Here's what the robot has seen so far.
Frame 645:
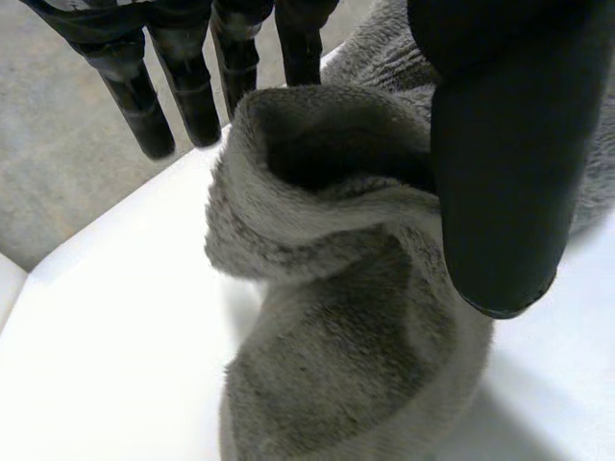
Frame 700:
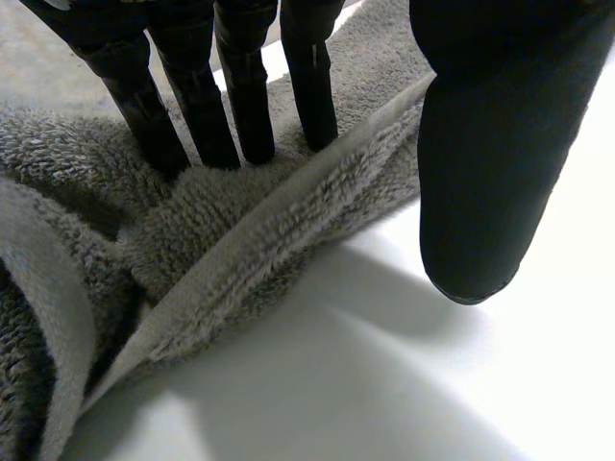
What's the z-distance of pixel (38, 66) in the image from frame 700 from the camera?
20.5 inches from the camera.
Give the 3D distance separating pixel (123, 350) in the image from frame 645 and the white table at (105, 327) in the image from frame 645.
Approximately 2.1 inches.
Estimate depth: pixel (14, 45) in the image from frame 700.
Its depth is about 19.6 inches.
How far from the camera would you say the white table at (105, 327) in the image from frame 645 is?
The camera is 12.3 inches from the white table at (105, 327) in the image from frame 645.
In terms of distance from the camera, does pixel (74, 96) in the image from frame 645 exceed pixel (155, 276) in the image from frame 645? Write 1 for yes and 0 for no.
1
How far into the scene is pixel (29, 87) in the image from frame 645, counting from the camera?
Somewhere near 20.1 inches.
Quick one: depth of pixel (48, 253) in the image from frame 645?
That's 23.3 inches.
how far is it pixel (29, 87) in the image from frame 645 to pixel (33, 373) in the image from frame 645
Straight line: 15.7 inches.
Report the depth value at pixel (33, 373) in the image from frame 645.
About 12.7 inches.
